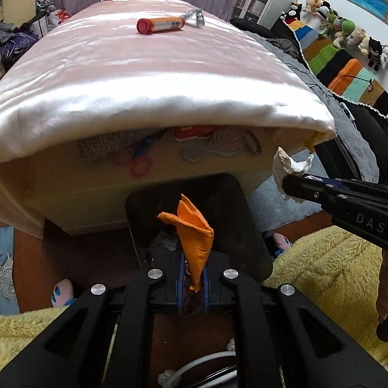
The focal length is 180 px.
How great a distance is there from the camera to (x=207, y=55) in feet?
0.65

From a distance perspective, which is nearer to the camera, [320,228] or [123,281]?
[123,281]

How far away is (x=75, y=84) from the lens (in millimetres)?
118

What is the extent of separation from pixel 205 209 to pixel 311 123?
0.20 metres

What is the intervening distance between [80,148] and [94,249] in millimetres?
300

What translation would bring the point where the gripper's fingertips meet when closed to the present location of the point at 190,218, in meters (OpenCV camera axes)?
(-0.001, -0.020, -0.032)

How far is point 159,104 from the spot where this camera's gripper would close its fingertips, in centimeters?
11.1

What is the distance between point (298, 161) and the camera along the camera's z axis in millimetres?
733

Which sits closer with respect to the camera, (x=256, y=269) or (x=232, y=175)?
(x=256, y=269)

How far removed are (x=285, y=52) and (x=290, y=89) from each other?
147.1 centimetres

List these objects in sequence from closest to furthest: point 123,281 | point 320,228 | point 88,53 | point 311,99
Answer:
point 88,53 → point 311,99 → point 123,281 → point 320,228

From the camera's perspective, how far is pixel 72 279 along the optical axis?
14.18 inches

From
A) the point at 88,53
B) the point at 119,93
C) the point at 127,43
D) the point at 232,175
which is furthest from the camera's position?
the point at 232,175

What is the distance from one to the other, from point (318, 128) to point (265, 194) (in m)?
0.41

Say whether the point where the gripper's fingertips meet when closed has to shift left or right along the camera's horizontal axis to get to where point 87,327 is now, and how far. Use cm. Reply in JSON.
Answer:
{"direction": "left", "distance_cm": 3.6}

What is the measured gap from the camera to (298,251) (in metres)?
0.33

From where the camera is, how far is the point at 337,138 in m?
0.67

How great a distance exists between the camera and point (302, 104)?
198 millimetres

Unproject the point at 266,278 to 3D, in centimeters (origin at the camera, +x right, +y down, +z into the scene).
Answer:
(11.7, 13.6, 25.8)

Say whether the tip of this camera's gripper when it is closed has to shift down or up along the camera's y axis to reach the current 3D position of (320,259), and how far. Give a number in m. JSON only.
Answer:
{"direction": "down", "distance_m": 0.088}

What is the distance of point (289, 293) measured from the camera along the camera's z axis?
0.06 meters

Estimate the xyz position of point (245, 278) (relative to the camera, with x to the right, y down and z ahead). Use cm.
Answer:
(2.3, 3.8, 7.4)

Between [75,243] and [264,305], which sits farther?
[75,243]

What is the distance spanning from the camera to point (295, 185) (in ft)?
0.47

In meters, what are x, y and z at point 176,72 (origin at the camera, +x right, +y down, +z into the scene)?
(-0.017, -0.122, 0.154)

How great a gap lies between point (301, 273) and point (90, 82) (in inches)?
16.80
